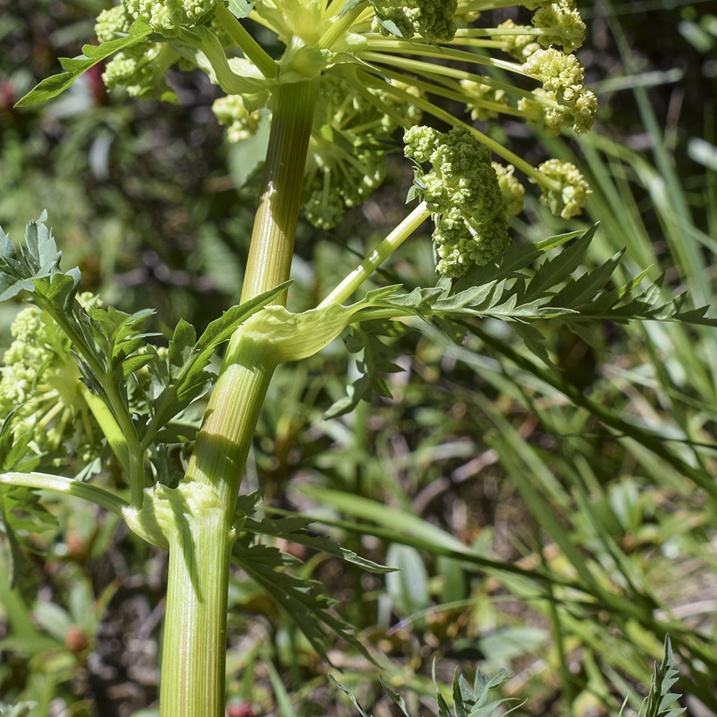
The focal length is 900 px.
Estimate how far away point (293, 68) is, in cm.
26.4
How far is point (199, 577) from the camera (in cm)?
25.2
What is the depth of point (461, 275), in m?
0.259
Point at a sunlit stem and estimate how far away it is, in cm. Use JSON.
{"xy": [279, 190], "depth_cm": 27.5}
